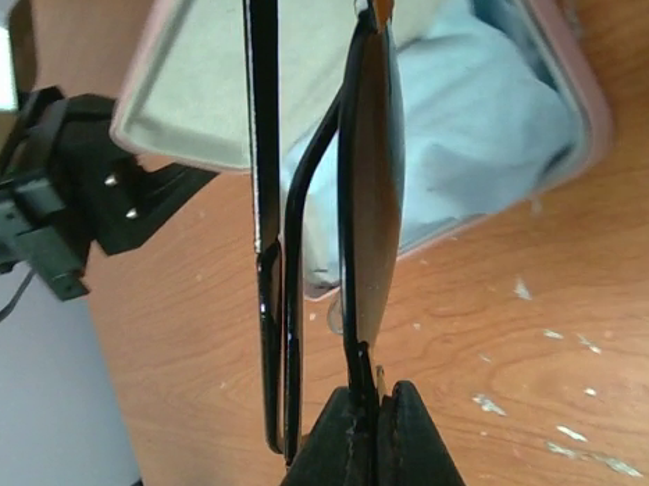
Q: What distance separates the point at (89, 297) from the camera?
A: 689 millimeters
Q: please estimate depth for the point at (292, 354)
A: 113 millimeters
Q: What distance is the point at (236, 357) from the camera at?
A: 382 millimeters
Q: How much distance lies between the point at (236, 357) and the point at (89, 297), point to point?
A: 382 millimeters
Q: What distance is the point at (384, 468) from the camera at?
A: 68 millimeters
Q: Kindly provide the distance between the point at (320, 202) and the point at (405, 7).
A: 102 millimeters
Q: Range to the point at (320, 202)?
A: 255 millimeters
